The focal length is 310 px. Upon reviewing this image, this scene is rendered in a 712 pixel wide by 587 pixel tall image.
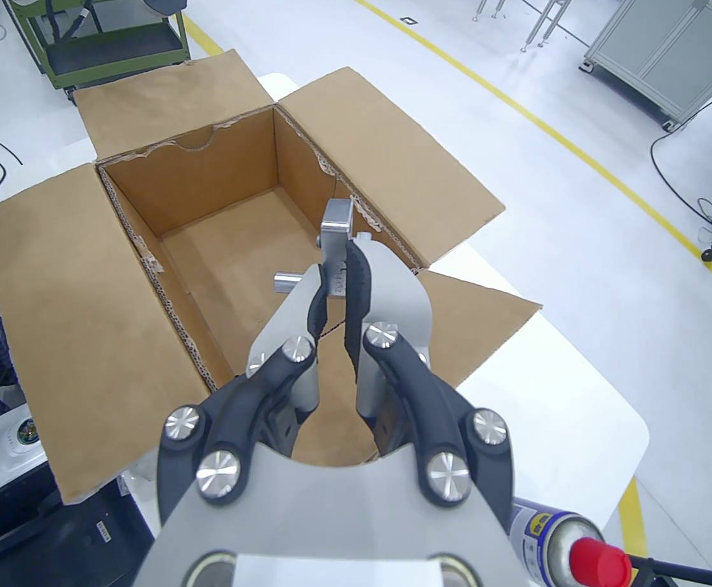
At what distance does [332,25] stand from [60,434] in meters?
2.632

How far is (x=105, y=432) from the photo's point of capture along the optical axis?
0.221 meters

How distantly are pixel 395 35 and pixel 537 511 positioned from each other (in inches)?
106.02

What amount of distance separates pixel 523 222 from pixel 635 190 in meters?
0.973

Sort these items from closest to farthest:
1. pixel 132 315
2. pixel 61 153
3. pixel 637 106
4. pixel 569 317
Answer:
1. pixel 132 315
2. pixel 61 153
3. pixel 569 317
4. pixel 637 106

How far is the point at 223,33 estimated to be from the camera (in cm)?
168.8

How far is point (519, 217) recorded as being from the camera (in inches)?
58.69

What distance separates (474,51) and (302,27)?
4.270ft

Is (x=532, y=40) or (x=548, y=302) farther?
(x=532, y=40)

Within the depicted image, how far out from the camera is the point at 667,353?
4.244 ft

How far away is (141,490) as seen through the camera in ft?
1.121

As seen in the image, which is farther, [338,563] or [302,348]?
[302,348]

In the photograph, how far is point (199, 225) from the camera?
459 millimetres

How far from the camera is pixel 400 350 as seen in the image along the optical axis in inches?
3.38

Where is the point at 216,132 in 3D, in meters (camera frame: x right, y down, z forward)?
(-0.179, -0.204, 0.362)

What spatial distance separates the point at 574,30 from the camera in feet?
8.793

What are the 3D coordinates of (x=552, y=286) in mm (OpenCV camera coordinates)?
(870, -29, 1350)

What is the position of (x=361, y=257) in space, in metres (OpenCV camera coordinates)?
(0.001, -0.013, 0.113)

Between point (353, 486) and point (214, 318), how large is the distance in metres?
0.403

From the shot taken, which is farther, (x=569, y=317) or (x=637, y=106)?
(x=637, y=106)

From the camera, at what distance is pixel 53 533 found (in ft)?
1.719

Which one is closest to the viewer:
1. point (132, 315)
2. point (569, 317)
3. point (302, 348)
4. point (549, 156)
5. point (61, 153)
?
point (302, 348)

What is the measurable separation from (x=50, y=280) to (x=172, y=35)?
69.98 inches
